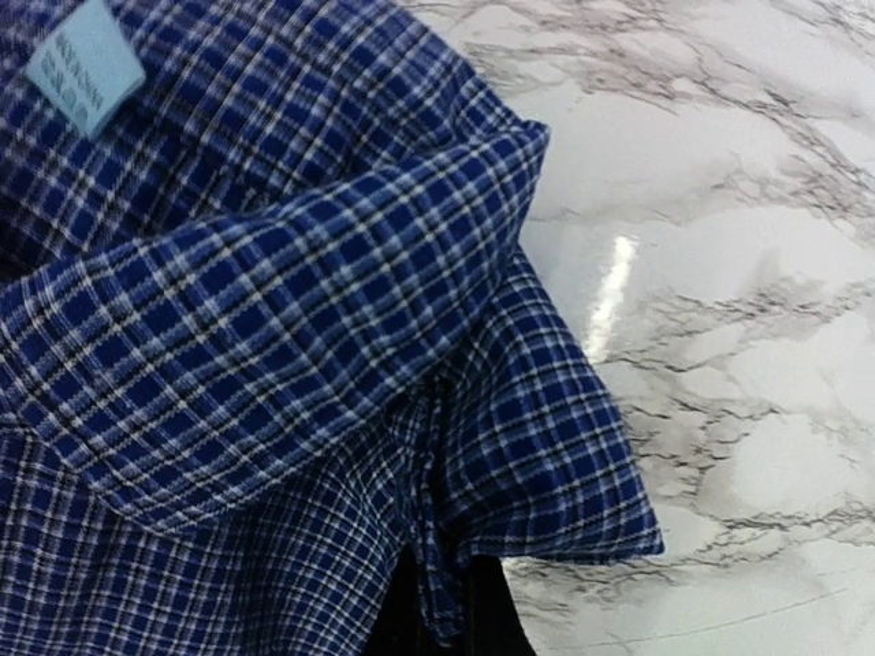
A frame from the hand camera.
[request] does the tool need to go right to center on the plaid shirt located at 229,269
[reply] no
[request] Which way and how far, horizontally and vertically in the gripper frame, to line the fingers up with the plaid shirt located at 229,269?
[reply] 1.4 in left; 2.4 in up
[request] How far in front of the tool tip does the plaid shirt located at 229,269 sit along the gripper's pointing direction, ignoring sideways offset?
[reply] around 0.5 in
